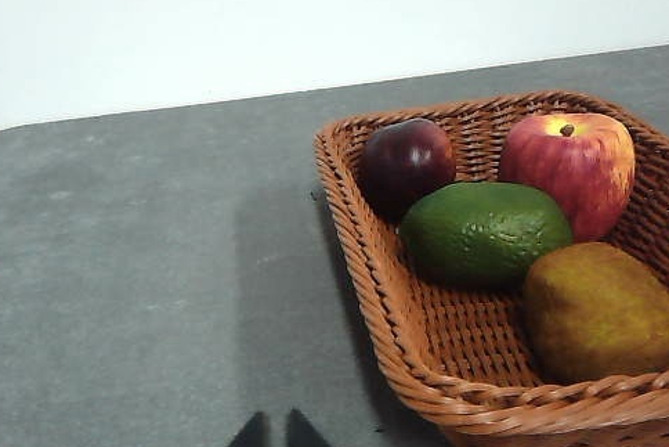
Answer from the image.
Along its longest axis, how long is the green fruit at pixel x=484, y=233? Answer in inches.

roughly 3.4 in

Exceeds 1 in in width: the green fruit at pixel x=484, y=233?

yes

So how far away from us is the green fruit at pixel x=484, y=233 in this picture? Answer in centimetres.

roughly 30.5 cm

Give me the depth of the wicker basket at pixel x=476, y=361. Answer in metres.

roughly 0.289 m

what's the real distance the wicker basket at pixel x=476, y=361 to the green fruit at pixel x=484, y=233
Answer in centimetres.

roughly 6.3 cm

